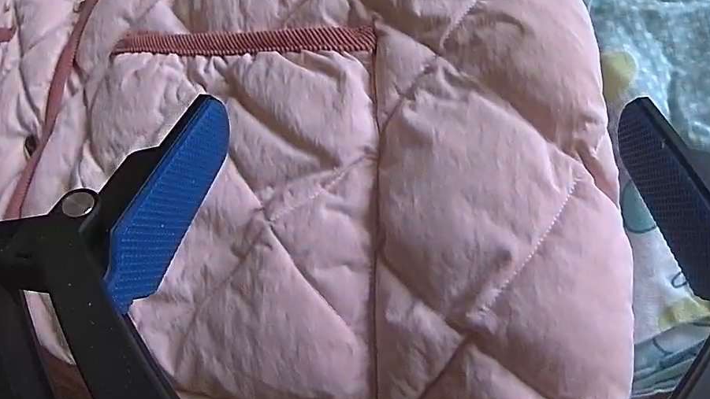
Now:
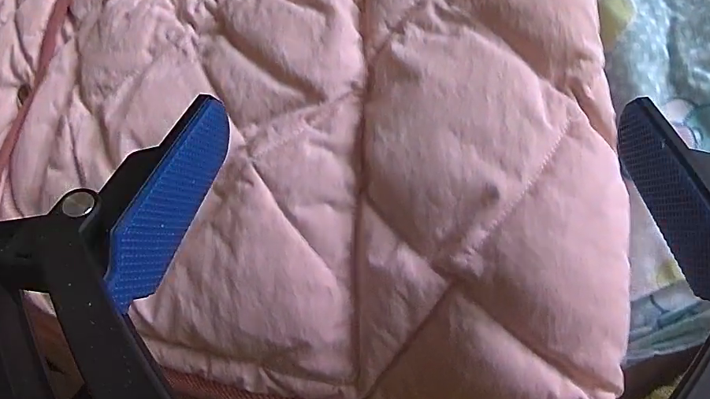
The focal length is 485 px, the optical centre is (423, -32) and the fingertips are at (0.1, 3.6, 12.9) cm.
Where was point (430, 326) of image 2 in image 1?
[447, 377]
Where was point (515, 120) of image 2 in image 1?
[524, 185]
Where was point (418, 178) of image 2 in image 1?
[432, 241]
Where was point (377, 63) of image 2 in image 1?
[388, 128]
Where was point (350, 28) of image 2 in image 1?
[361, 93]
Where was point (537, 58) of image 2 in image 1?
[544, 123]
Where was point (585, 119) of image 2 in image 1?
[590, 179]
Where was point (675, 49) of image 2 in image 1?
[676, 104]
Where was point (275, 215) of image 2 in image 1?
[294, 276]
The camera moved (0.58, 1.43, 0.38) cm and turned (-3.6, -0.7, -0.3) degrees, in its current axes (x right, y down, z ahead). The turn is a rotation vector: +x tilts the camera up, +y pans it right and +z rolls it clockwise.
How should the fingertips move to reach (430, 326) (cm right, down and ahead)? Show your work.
Match in image 1: (447, 377)
Lens distortion: too large to triangulate
Depth by eye ≈ 11.0 cm
Right of the camera ≈ 0.2 cm
Down from the camera ≈ 10.2 cm
Offset = (right, down, depth) − fingertips = (0.2, 10.2, 11.0) − (0.1, 3.6, 12.9) = (0.1, 6.6, -1.9) cm
Would closing now pinch that exact spot? no
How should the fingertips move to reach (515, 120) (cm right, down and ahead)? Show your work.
Match in image 1: (524, 185)
Lens distortion: too large to triangulate
Depth by eye ≈ 14.6 cm
Right of the camera ≈ 2.9 cm
Down from the camera ≈ 4.8 cm
Offset = (right, down, depth) − fingertips = (2.9, 4.8, 14.6) − (0.1, 3.6, 12.9) = (2.8, 1.2, 1.7) cm
Would closing now pinch that exact spot? maybe
